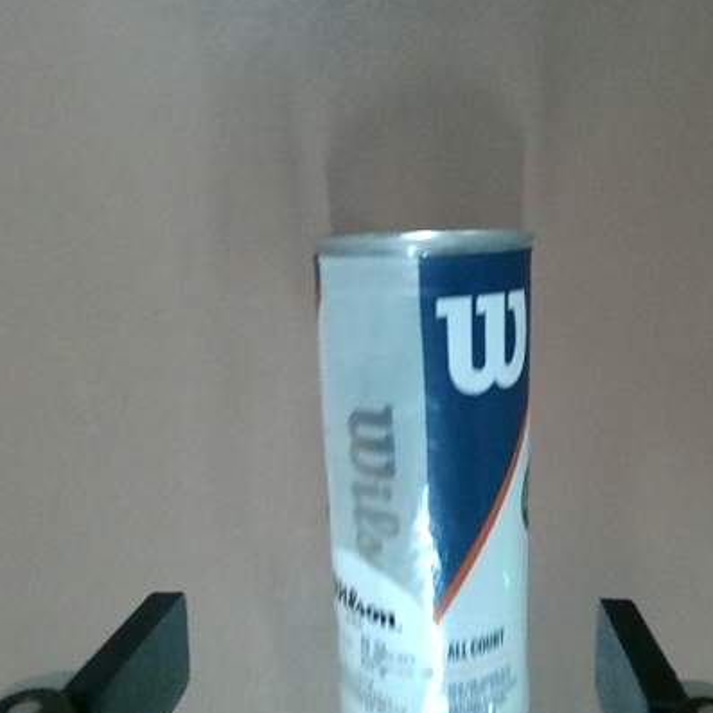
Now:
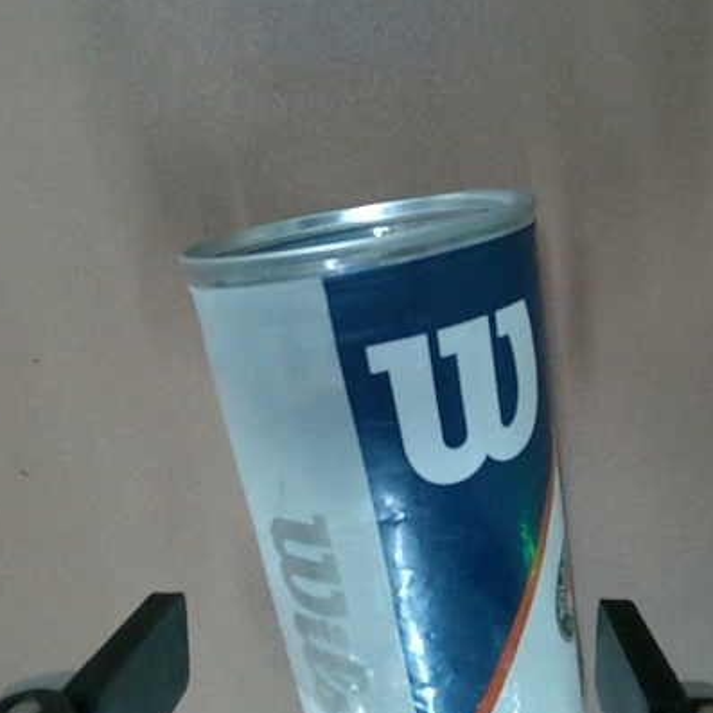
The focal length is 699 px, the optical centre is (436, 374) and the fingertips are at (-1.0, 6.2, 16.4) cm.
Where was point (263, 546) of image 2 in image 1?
[331, 436]
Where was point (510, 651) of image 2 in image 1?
[491, 519]
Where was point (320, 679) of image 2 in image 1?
[362, 532]
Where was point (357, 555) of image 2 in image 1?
[408, 435]
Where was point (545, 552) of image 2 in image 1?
[518, 457]
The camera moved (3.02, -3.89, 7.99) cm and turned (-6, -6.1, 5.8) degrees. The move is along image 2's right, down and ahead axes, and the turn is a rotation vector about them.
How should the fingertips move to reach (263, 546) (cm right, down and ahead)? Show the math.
Match in image 1: (331, 436)
Lens distortion: small
Without the rotation = (331, 436) rotated by (6, 6.1, -5.8) degrees = (409, 369)
Disparity in y = 369 - 546 = -177 px
Pixels from centre = 369 - 374 = -5 px
Depth = (focal length * move down - pixels from centre * move ahead) / disparity = (699 * (-3.89) - (-5) * 7.99) / (-177) = (-2719.11 - (-39.95)) / (-177) = -2679.16 / (-177) = 15.1 cm
Right of the camera = (x - centre x) * depth / focal length = (263 - 436) * 15.1 / 699 = -3.7 cm
Down from the camera = (y - centre y) * depth / focal length = (546 - 374) * 15.1 / 699 = 3.7 cm
From the fingertips = (right, down, depth) - fingertips = (-3.7, 3.7, 15.1) - (-1.0, 6.2, 16.4) = (-2.7, -2.5, -1.3) cm
Would closing now pinch that exact spot? no
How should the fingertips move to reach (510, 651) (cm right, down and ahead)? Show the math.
Match in image 1: (491, 519)
Lens distortion: small
Without the rotation = (491, 519) rotated by (6, 6.1, -5.8) degrees = (576, 436)
Disparity in y = 436 - 651 = -215 px
Pixels from centre = 436 - 374 = 62 px
Depth = (focal length * move down - pixels from centre * move ahead) / disparity = (699 * (-3.89) - 62 * 7.99) / (-215) = (-2719.11 - 495.38) / (-215) = -3214.49 / (-215) = 15.0 cm
Right of the camera = (x - centre x) * depth / focal length = (510 - 436) * 15.0 / 699 = 1.6 cm
Down from the camera = (y - centre y) * depth / focal length = (651 - 374) * 15.0 / 699 = 5.9 cm
From the fingertips = (right, down, depth) - fingertips = (1.6, 5.9, 15.0) - (-1.0, 6.2, 16.4) = (2.6, -0.3, -1.4) cm
Would closing now pinch that exact spot? maybe
